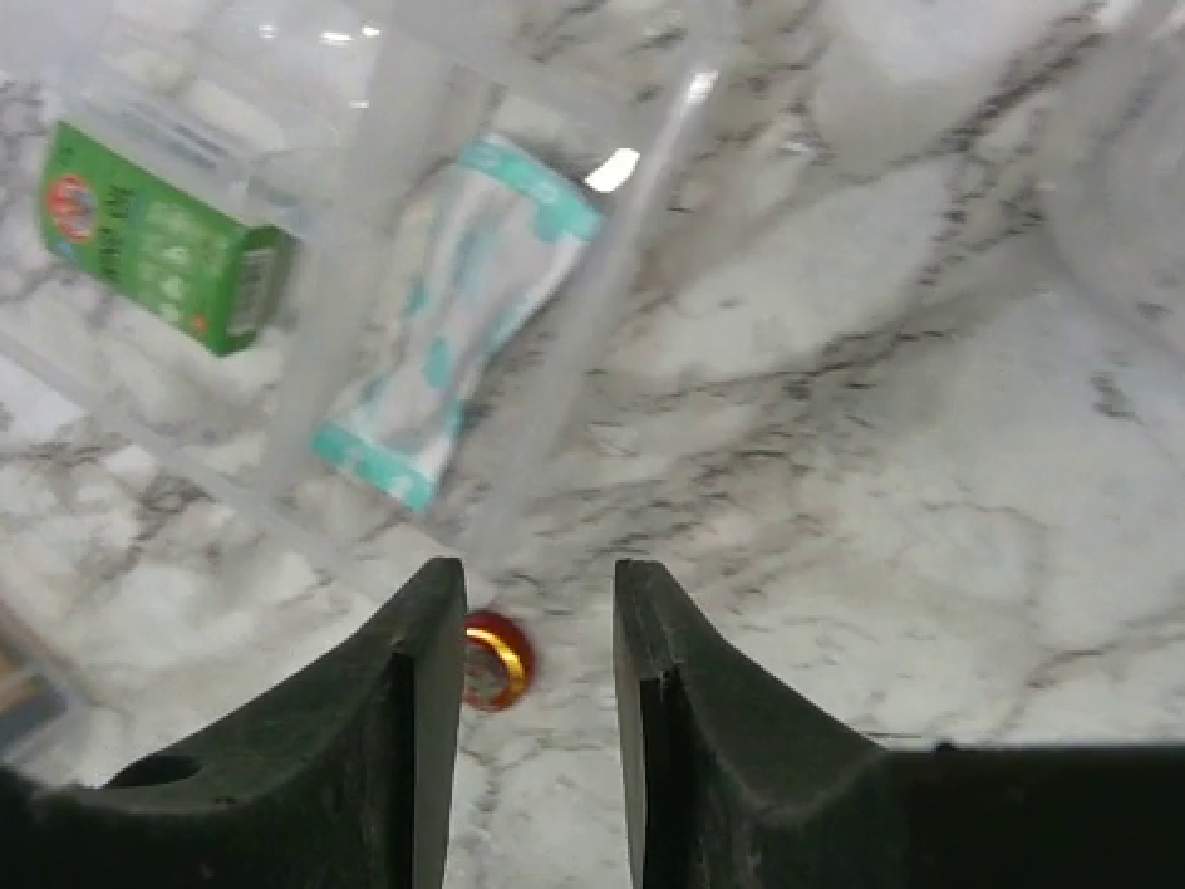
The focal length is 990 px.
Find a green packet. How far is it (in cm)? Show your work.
Position in the image: (204, 269)
Endpoints: (40, 186), (271, 303)
Span in pixels = sqrt((271 - 40)**2 + (303 - 186)**2) = 259 px
True span ~ 5.9 cm
Distance = focal length * true span / span in pixels = 990 * 5.9 / 259 = 22.6 cm
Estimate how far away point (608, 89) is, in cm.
19.4
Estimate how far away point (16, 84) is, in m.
0.25
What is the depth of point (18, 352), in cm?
28.2
